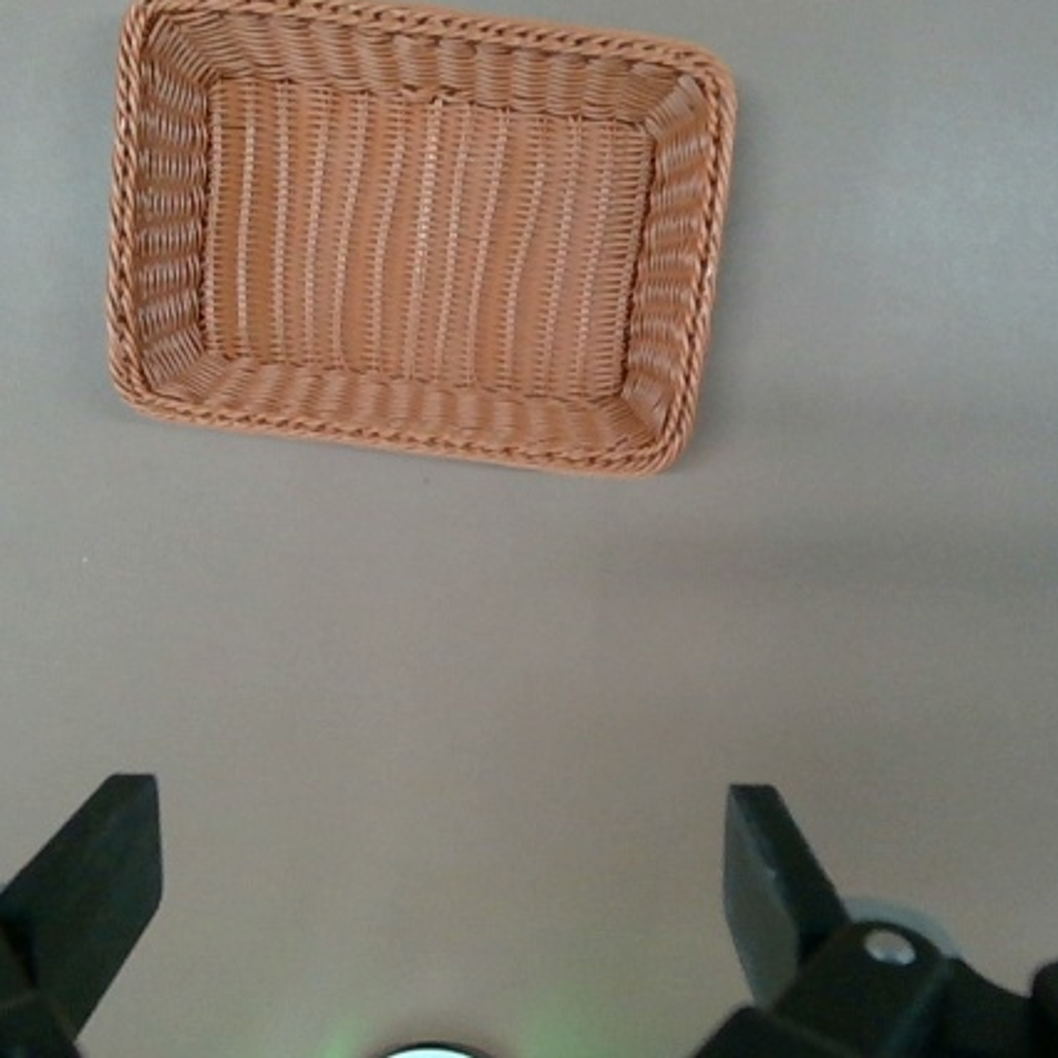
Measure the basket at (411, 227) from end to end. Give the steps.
Actual size ≈ 34.7 cm
Edge pixels: (115, 190), (713, 267)
Size in pixels = √((713 − 115)² + (267 − 190)²) = 603 px
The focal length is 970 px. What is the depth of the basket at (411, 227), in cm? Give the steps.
Depth = focal length × actual size ÷ size in pixels = 970 × 34.7 ÷ 603 = 55.8 cm
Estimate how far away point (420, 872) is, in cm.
69.3
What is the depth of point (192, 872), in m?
0.694
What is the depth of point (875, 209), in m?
0.605
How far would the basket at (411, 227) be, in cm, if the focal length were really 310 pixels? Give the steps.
Depth = focal length × actual size ÷ size in pixels = 310 × 34.7 ÷ 603 = 17.8 cm
